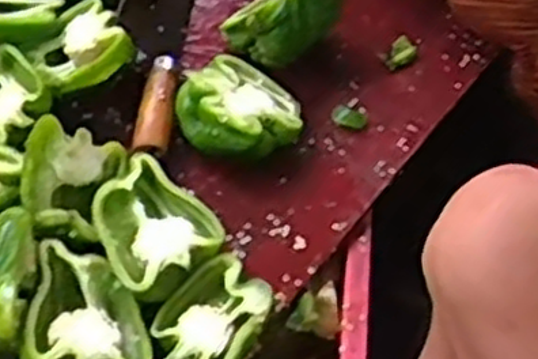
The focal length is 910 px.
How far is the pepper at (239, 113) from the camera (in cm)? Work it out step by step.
Edge pixels: (175, 106), (300, 106)
True size ~ 9.8 cm
Size in pixels = 300 - 175 = 125 px
Depth = focal length * true size / size in pixels = 910 * 9.8 / 125 = 71.3 cm
